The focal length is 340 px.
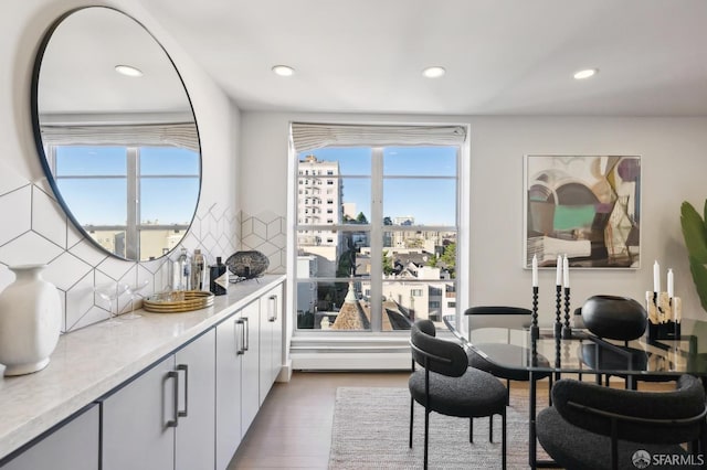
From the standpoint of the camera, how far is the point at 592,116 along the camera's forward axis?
316 centimetres

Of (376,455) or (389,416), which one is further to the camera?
(389,416)

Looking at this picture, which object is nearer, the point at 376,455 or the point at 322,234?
the point at 376,455

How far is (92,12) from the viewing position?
1366 mm

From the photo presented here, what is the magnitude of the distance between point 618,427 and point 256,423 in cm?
208

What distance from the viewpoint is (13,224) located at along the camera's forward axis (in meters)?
1.06

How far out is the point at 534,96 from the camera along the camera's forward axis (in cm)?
274

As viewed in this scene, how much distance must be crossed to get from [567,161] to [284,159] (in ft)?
8.67

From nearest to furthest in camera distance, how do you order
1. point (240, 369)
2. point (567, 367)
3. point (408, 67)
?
point (567, 367) < point (240, 369) < point (408, 67)

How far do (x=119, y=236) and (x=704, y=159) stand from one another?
15.5 ft

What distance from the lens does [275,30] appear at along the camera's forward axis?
6.17 ft

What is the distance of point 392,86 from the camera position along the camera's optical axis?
8.42 feet

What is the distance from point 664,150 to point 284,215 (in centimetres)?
364

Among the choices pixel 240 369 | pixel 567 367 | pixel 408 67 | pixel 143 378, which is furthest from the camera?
pixel 408 67

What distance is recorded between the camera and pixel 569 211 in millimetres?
3113

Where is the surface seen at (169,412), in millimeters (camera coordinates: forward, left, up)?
(1186, 649, -625)

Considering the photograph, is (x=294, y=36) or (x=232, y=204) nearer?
(x=294, y=36)

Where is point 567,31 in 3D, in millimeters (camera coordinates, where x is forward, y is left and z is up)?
(1864, -1186, 1130)

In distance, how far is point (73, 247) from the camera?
1.28m

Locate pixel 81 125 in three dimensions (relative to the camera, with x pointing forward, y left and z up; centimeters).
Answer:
(132, 107, 43)

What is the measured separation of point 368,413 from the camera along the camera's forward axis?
2.47 m

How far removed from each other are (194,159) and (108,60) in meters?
0.69

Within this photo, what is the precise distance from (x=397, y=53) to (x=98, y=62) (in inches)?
61.7
